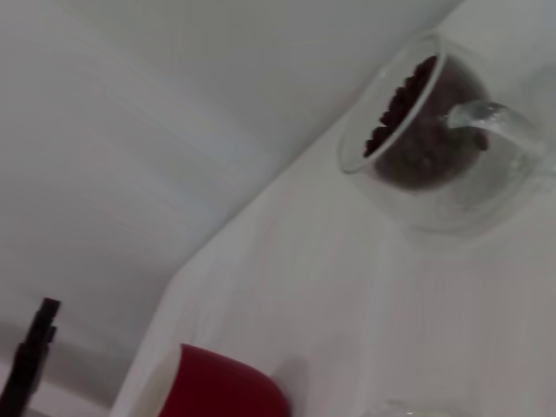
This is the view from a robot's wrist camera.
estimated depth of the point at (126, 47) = 26.4 in
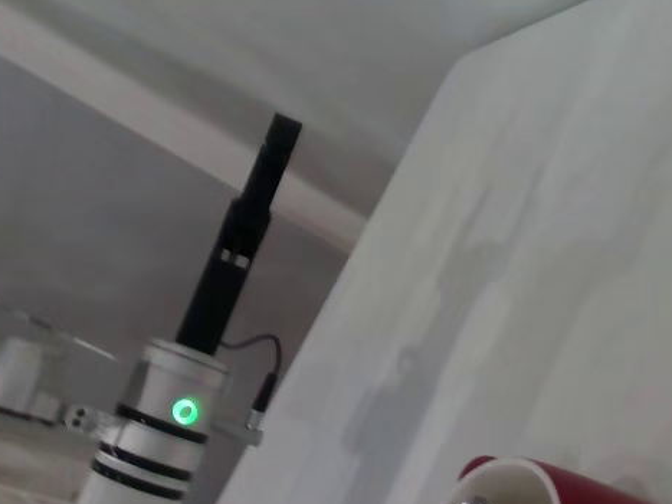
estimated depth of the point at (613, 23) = 23.7 in
